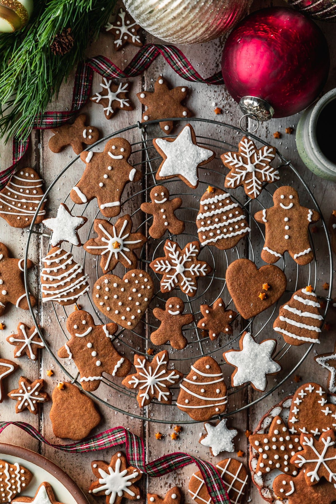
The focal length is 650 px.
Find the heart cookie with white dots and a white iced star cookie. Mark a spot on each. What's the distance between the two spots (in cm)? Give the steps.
Heart cookie with white dots: at (124, 297), depth: about 68.0 cm
White iced star cookie: at (182, 156), depth: about 67.6 cm
Gap in the image plane: about 15.8 cm
Depth gap = 68.0 - 67.6 = 0.4 cm
Total distance = sqrt(gap in the image plane^2 + depth gap^2) = sqrt(15.8^2 + 0.4^2) = 15.8 cm
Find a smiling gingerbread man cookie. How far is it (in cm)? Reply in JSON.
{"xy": [286, 228], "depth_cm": 67.1}
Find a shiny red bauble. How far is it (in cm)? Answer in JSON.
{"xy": [276, 59], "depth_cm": 60.1}
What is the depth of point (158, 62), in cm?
72.2
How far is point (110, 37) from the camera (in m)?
0.72
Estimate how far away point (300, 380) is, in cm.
70.8
